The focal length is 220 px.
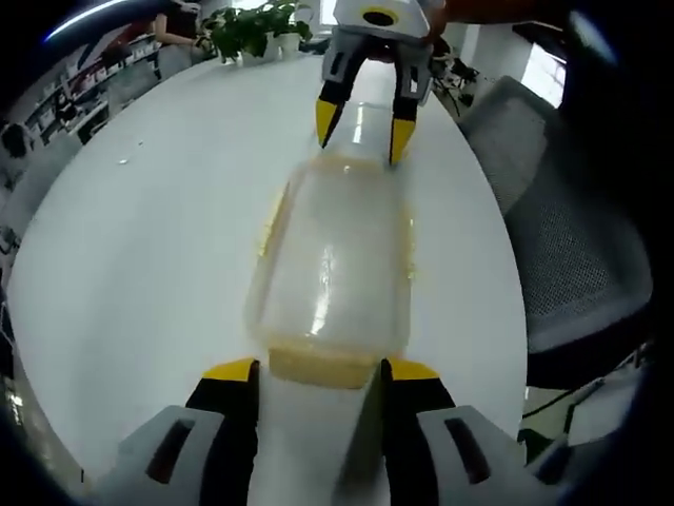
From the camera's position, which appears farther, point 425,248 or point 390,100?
point 390,100

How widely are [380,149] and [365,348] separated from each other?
0.22 meters

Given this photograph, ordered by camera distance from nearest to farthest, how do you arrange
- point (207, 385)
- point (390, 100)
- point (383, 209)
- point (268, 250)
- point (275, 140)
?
point (207, 385), point (268, 250), point (383, 209), point (275, 140), point (390, 100)

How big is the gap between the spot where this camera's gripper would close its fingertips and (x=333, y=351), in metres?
0.01

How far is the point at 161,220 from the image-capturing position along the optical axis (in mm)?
179

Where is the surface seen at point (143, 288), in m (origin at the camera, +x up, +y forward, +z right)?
(-0.029, 0.143, -0.164)

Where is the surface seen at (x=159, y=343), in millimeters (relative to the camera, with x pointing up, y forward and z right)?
(-67, 123, -130)

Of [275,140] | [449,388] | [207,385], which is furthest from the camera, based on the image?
[275,140]

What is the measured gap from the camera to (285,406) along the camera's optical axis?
0.11 metres

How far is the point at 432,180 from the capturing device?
0.23m

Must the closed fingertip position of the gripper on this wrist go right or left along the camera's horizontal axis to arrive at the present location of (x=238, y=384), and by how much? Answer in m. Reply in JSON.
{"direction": "left", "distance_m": 0.037}

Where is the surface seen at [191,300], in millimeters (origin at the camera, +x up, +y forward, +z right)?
(-34, 143, -106)

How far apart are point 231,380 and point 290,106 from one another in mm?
375

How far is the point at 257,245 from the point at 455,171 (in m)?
0.25

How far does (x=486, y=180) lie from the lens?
0.794 ft

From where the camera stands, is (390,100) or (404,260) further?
(390,100)

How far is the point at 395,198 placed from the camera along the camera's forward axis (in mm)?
204

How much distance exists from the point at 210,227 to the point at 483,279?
0.818 feet

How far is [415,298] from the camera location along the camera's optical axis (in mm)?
155

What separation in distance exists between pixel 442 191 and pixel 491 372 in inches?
7.41

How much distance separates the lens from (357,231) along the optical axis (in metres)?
0.18

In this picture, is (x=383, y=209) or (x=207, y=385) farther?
(x=383, y=209)

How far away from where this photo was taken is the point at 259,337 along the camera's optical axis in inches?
5.32

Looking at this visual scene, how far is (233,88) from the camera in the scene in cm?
38.4

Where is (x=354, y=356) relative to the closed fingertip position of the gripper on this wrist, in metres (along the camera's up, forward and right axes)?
(-0.013, 0.005, 0.017)

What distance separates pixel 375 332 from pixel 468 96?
4137 millimetres

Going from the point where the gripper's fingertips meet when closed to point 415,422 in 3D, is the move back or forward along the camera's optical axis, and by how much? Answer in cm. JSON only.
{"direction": "back", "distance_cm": 6.9}
